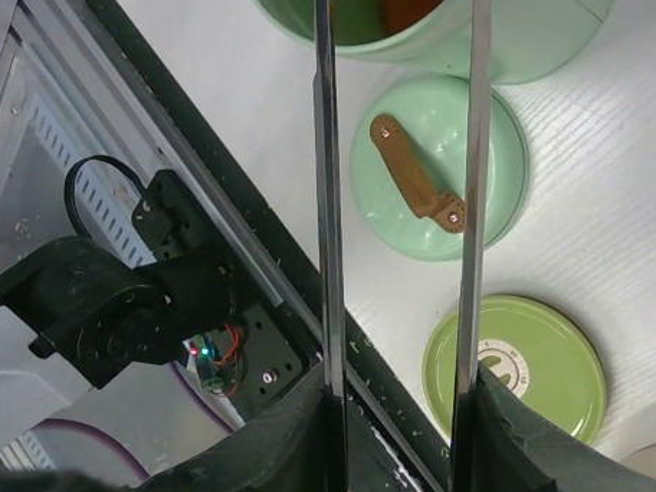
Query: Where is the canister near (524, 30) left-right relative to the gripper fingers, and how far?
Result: right 4.7 cm
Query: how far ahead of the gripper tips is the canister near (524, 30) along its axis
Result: 13.6 cm
